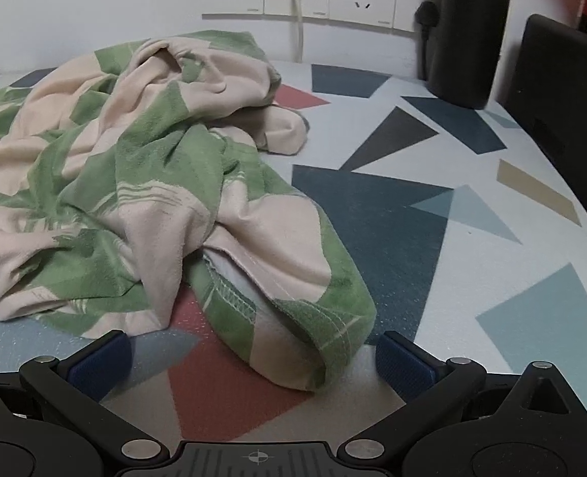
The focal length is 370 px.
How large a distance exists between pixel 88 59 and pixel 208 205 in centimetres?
19.7

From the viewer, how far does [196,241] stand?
0.505 ft

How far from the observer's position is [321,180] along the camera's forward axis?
0.260 m

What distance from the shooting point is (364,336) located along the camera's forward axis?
0.158m

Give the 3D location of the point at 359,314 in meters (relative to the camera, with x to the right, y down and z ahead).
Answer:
(0.029, 0.032, 0.160)

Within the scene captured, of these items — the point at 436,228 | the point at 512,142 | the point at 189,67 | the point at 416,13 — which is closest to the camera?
the point at 189,67

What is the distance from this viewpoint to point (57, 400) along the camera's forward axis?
0.213 feet

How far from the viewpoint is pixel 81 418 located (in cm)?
6.1

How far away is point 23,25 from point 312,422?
69.3 cm

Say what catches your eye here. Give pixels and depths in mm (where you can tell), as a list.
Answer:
- tablecloth [424, 224]: 233 mm
- black flask [469, 5]: 344 mm
- plugged-in white cable [297, 20]

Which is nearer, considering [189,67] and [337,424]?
[337,424]

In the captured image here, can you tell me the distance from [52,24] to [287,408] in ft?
2.088

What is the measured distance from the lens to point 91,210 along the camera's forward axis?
0.162 m

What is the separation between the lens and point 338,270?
16.5 centimetres

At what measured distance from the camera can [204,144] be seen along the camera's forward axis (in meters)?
0.167

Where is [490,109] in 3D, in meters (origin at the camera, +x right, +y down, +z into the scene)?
(0.264, -0.169, 0.434)

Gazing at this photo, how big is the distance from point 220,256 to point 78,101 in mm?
157

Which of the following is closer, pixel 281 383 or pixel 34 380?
pixel 34 380
